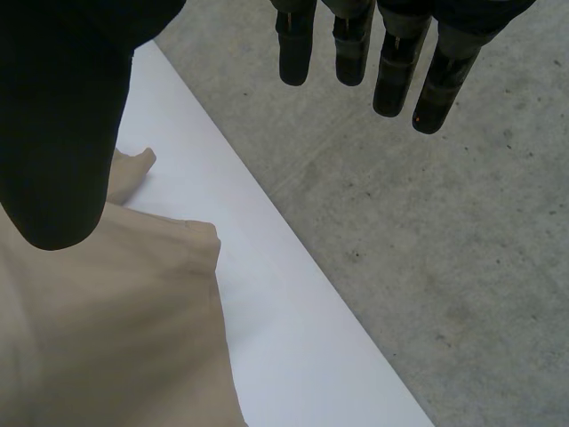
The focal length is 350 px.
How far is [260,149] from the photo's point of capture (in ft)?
2.50

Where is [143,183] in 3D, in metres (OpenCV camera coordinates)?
(-0.204, -0.040, 0.517)

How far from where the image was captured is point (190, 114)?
74.2cm

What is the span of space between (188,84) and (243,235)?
0.45m

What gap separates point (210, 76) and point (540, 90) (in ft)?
2.11

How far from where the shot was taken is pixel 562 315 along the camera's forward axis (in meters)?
0.54

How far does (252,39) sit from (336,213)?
1.379ft

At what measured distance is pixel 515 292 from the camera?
22.19 inches

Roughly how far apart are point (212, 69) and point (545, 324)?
81.1 cm

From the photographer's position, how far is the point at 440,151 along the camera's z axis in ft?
1.99

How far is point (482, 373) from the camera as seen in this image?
589 mm

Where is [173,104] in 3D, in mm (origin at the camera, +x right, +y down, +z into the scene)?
(-219, -216, 712)

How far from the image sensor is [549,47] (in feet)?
1.75

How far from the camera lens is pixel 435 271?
0.62m

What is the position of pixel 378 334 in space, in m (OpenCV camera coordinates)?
(0.184, 0.236, 0.663)

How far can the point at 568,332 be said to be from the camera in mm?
535

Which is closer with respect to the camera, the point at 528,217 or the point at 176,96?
the point at 528,217

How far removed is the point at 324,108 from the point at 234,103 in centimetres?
21.6

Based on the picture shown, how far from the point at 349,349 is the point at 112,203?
1.421 ft

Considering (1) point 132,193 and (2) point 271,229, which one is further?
(2) point 271,229
